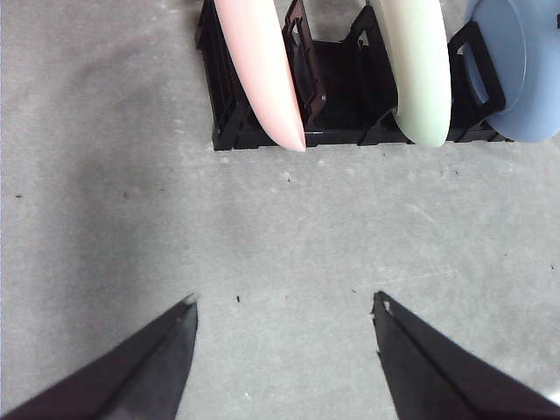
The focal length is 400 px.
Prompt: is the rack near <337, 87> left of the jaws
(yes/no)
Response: No

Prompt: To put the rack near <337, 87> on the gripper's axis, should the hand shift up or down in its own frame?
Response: In the tool frame, the vertical direction toward the rack near <337, 87> is up.

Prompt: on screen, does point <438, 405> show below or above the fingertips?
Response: Point <438, 405> appears below the fingertips in the picture.

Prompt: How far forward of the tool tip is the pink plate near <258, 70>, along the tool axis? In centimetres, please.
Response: 16.5 centimetres more.

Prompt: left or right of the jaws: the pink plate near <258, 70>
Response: Confirmed: left.

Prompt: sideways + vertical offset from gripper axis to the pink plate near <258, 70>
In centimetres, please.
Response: It's 1.9 centimetres left and 6.6 centimetres up in the gripper's frame.

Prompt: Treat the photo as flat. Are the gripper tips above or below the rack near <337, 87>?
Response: In the photo, the gripper tips are below the rack near <337, 87>.

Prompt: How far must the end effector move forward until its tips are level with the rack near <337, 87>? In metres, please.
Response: 0.334 metres forward.

